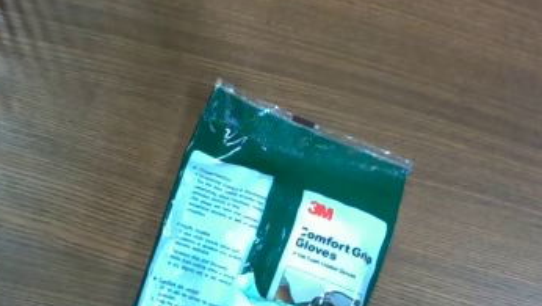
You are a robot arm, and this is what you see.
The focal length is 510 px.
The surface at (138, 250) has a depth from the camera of 0.29 m.
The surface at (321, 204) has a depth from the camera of 0.31 m.
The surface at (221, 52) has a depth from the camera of 0.33 m.
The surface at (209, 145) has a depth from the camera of 0.30 m.
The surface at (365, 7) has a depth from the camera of 0.36 m.
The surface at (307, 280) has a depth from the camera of 0.30 m.
